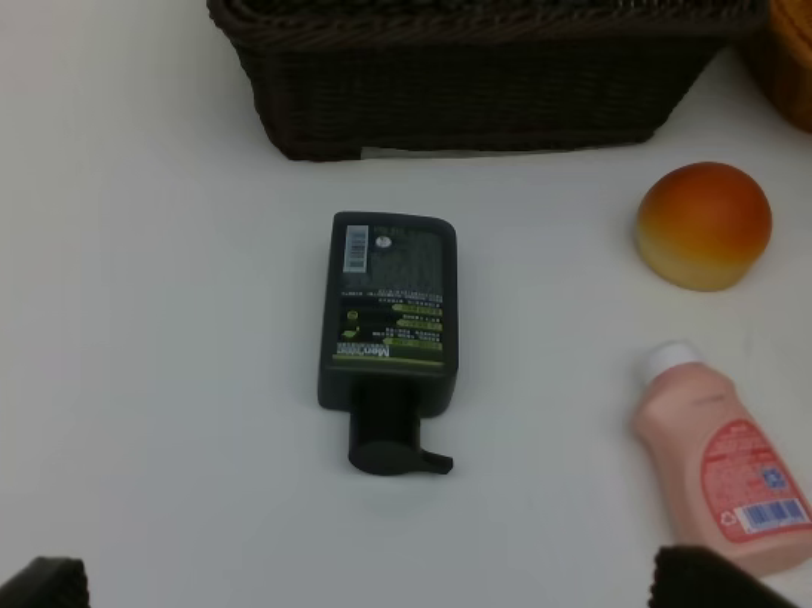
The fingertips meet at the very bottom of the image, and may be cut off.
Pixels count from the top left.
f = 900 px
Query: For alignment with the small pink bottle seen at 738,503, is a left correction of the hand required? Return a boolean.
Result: False
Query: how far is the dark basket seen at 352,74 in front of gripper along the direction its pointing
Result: Roughly 38.8 centimeters ahead of the tips.
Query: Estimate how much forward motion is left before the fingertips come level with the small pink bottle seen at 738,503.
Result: Estimated 21.8 centimeters.
